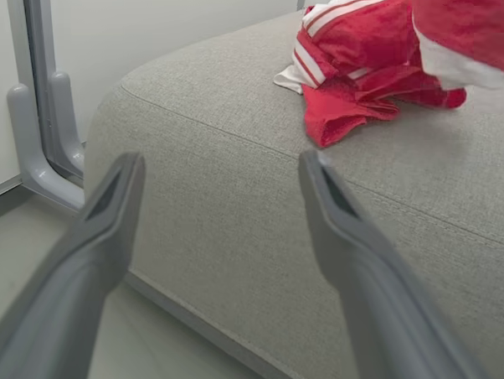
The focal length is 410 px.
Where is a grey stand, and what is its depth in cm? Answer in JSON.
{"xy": [41, 179], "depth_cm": 71.4}
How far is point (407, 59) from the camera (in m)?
0.36
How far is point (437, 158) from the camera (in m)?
0.34
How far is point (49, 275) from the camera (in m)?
0.07
